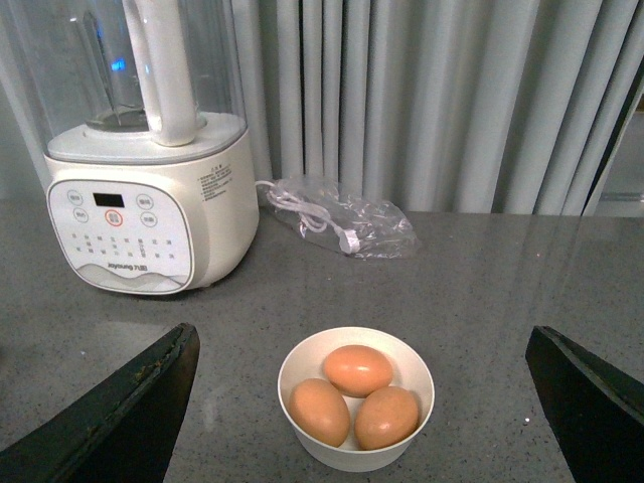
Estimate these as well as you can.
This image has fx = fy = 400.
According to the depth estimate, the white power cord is 59.2 centimeters from the camera.
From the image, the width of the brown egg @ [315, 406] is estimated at 3.6 centimeters.
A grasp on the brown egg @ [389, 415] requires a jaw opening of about 4.8 centimeters.
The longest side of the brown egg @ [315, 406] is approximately 5.3 centimeters.
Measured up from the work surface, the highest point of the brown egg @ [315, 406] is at 4.5 centimeters.
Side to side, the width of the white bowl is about 11.7 centimeters.
